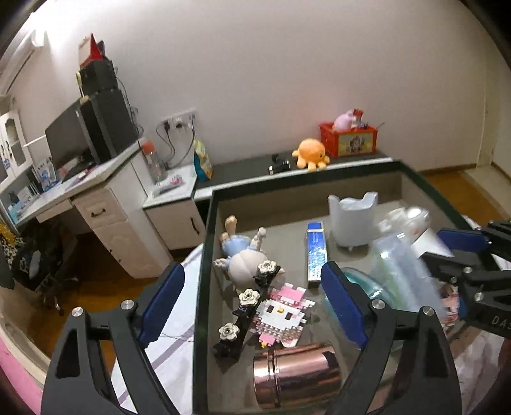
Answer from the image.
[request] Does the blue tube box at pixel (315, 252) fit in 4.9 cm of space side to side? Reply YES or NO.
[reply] YES
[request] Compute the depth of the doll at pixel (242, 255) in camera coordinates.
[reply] approximately 16.9 cm
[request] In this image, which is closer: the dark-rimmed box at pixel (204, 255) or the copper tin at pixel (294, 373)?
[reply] the copper tin
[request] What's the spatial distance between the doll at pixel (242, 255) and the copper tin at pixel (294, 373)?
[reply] approximately 10.7 cm
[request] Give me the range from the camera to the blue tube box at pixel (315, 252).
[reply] approximately 18.3 cm
